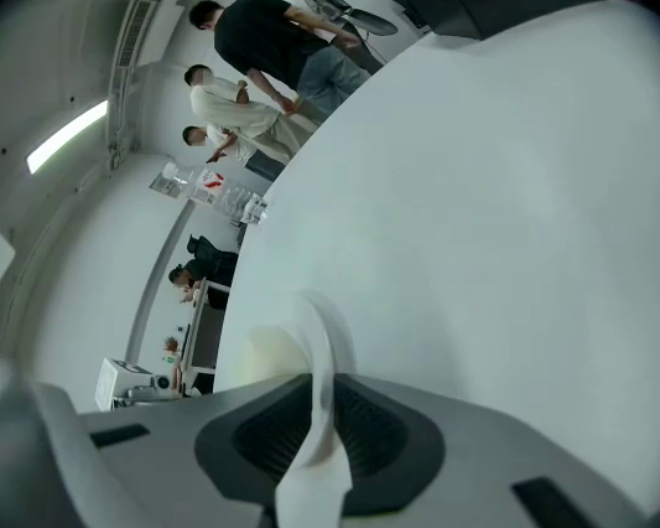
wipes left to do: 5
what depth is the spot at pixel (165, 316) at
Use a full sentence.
By my estimate, the spot at pixel (165, 316) is 1929 millimetres from the camera.
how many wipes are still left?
5 wipes
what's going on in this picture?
a gripper holds something pale and floppy by a big white surface, with a clear plastic bottle nearby and a few people standing or sitting in the room behind.
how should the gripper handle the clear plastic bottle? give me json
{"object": "clear plastic bottle", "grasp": "around the middle of the body", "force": "gentle", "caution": "thin plastic can crumple if squeezed hard"}
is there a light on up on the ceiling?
yes, a long bright light is on up there.
